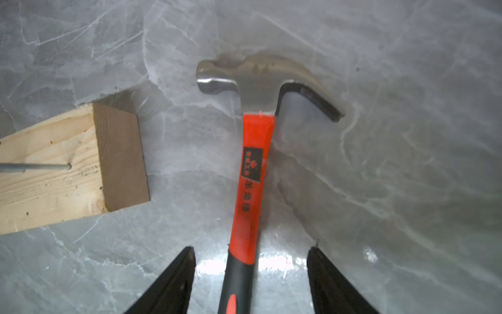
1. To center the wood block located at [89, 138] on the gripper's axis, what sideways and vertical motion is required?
Aligning the claw with the wood block located at [89, 138] in the tool frame takes 4.7 in to the left and 1.6 in up.
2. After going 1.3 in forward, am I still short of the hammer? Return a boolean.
True
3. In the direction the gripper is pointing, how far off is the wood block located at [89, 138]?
The forward offset of the wood block from the gripper's fingertips along the approach axis is 2.3 in.
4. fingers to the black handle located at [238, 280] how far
From the end effector fingertips to the black handle located at [238, 280] it is 1.8 in.
